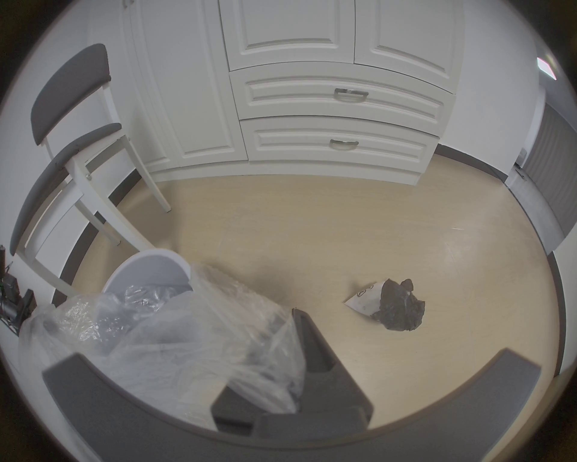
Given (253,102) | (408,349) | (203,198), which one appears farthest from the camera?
(203,198)

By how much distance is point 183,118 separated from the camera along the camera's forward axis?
0.49 meters

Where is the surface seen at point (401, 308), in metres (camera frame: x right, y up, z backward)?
(0.187, -0.128, -0.206)

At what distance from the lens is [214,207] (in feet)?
1.97

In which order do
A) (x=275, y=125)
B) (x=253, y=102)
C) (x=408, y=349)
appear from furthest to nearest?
(x=275, y=125)
(x=253, y=102)
(x=408, y=349)

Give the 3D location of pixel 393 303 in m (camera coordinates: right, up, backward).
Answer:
(0.175, -0.119, -0.214)

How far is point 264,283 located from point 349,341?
255 mm

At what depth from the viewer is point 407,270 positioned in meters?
0.38

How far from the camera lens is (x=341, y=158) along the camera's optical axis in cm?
57.9

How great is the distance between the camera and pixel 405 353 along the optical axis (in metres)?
0.25

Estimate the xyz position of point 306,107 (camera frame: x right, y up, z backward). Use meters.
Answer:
(0.059, 0.416, -0.437)

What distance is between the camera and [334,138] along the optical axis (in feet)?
1.70

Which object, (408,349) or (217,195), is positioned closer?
(408,349)

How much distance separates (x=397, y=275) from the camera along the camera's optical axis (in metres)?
0.38

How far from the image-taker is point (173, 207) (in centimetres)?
62.6

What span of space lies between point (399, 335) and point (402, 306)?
0.17 metres

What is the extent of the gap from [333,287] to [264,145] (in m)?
0.57

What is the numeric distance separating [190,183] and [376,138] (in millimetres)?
889

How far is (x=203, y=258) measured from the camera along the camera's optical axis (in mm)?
454

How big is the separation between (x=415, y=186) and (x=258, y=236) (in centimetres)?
75.9

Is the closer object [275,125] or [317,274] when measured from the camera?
[317,274]

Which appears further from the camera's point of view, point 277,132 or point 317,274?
point 277,132

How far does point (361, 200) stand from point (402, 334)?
468 mm
